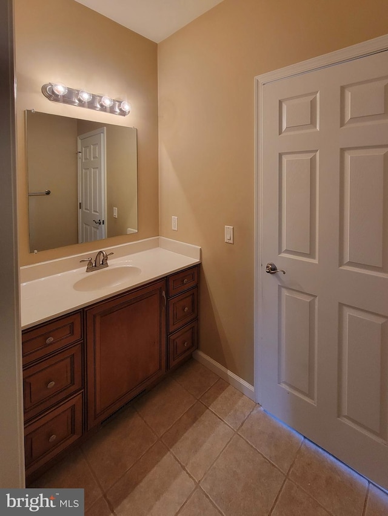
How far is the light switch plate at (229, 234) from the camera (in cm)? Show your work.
Edge pixels: (229, 226), (229, 243)
Physical size ≈ 12.1 cm
Size in pixels = 243 − 226 = 17 px
Focal length ≈ 280 px
Distance = focal length × physical size / size in pixels = 280 × 12.1 / 17 = 199.3 cm
